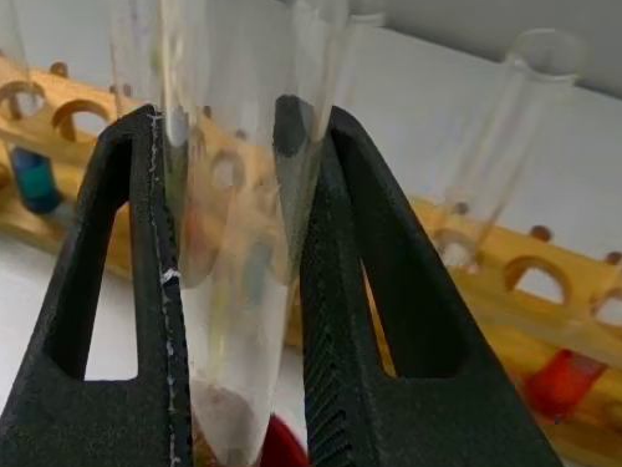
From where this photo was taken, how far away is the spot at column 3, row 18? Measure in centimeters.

26.8 centimeters

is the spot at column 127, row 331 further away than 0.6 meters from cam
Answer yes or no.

no

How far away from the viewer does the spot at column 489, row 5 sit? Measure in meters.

0.460 meters

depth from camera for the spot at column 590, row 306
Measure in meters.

0.296 meters

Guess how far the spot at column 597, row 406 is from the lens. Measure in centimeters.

35.8 centimeters

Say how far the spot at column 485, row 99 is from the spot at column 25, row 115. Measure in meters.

0.264 meters

